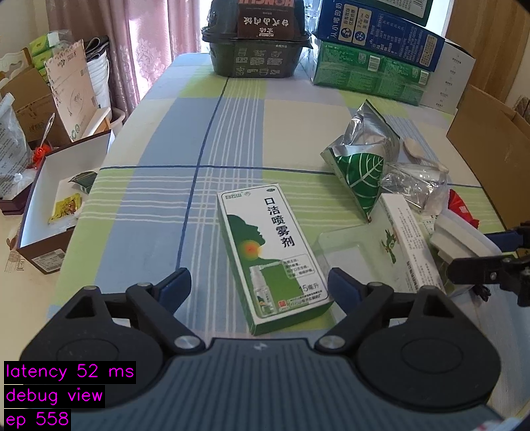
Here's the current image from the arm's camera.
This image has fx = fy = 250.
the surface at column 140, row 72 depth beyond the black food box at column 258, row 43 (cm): 81.2
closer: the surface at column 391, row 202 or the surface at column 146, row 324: surface at column 146, row 324
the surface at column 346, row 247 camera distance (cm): 21.4
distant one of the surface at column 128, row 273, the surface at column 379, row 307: surface at column 128, row 273
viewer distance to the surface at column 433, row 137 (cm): 36.6
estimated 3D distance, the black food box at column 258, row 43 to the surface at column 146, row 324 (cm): 44.0
